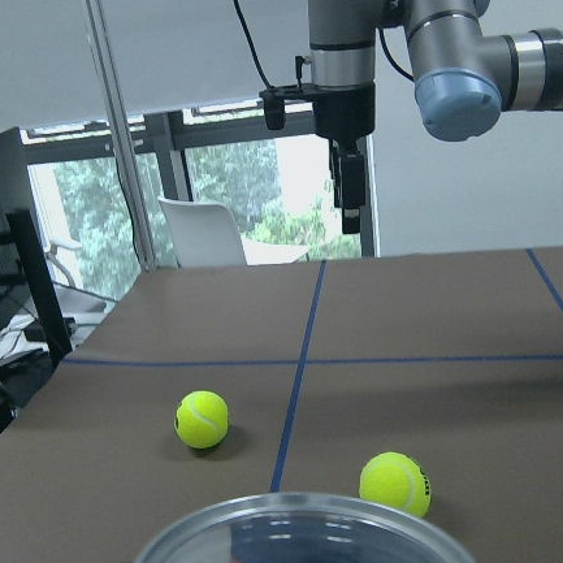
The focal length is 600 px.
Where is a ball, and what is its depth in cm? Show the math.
Pixel: (393, 480)
Endpoints: (363, 469), (431, 492)
Size in the image = √((431 - 363)² + (492 - 469)²) = 72 px
Real size ≈ 6.7 cm
Distance = focal length · real size / size in the image = 600 · 6.7 / 72 = 55.8 cm
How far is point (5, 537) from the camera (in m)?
0.673
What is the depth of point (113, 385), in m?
0.971
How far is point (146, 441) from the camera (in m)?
0.812
